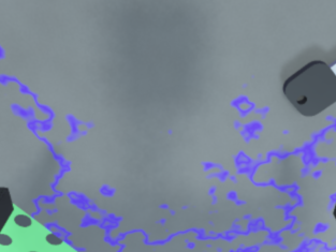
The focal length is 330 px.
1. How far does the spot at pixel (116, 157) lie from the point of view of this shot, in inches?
I'd estimate 5.9 in.
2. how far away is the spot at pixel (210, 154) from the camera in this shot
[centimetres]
I'd estimate 14.8 cm.
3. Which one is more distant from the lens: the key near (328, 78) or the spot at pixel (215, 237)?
Looks like the spot at pixel (215, 237).
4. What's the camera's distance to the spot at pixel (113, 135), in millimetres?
145 mm.
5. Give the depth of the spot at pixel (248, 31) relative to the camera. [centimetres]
11.9 cm.
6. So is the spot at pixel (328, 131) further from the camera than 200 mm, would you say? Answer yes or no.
no
